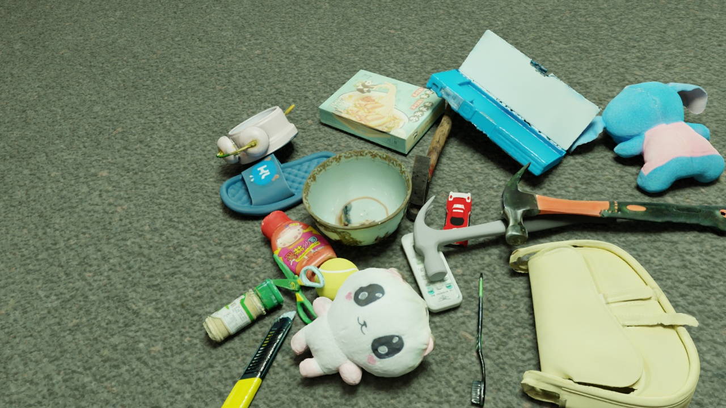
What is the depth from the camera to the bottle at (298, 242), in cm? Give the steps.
Edges: (268, 214), (319, 266)
True span across the line of sight ≈ 11.0 cm
Span in pixels = √((319 − 268)² + (266 − 214)²) = 73 px
Focal length ≈ 520 px
Depth = focal length × true span / span in pixels = 520 × 11.0 / 73 = 78.4 cm
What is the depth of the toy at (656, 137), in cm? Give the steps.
Edges: (570, 150), (718, 151)
True span across the line of sight ≈ 23.3 cm
Span in pixels = √((718 − 570)² + (151 − 150)²) = 148 px
Depth = focal length × true span / span in pixels = 520 × 23.3 / 148 = 81.9 cm
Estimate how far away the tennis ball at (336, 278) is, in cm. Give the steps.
Edges: (348, 260), (318, 295)
True span across the line of sight ≈ 6.4 cm
Span in pixels = √((348 − 318)² + (295 − 260)²) = 46 px
Depth = focal length × true span / span in pixels = 520 × 6.4 / 46 = 72.3 cm
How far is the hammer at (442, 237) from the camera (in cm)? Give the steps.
Edges: (429, 280), (600, 218)
True span across the line of sight ≈ 26.5 cm
Span in pixels = √((600 − 429)² + (280 − 218)²) = 182 px
Depth = focal length × true span / span in pixels = 520 × 26.5 / 182 = 75.7 cm
